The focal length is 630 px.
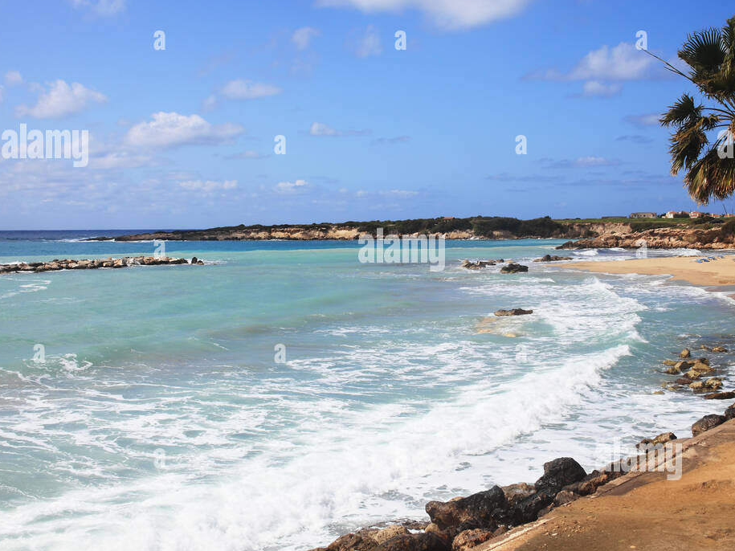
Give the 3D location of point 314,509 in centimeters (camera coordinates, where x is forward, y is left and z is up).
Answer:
(1029, 86, -382)

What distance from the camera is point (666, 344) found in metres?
23.6

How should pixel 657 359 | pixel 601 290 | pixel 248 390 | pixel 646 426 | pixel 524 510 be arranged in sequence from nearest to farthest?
pixel 524 510 → pixel 646 426 → pixel 248 390 → pixel 657 359 → pixel 601 290

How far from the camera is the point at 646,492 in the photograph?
8.63 meters

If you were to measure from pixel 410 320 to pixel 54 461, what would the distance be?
67.3 feet

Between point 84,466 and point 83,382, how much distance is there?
24.3ft

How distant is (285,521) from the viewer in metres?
9.93

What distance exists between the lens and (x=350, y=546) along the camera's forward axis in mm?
8237

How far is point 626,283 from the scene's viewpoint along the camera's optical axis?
48761 millimetres

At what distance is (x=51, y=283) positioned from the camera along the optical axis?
54.0 m

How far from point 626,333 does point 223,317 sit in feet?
61.7

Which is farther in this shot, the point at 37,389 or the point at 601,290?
the point at 601,290

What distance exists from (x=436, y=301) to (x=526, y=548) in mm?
32126

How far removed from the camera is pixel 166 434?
13849mm

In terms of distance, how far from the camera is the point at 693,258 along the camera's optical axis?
244 feet

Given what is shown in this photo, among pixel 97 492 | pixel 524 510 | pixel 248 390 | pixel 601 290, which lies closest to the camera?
pixel 524 510

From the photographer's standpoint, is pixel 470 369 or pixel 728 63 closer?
pixel 728 63

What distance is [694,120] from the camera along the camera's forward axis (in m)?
11.2

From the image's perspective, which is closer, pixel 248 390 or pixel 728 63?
pixel 728 63

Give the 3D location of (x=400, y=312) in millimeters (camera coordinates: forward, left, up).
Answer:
(34325, -1819, -2008)

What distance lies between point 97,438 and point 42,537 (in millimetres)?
4595

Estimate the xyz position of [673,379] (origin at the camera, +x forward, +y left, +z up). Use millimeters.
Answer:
(18390, -9163, -3119)

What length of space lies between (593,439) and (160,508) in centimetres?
870
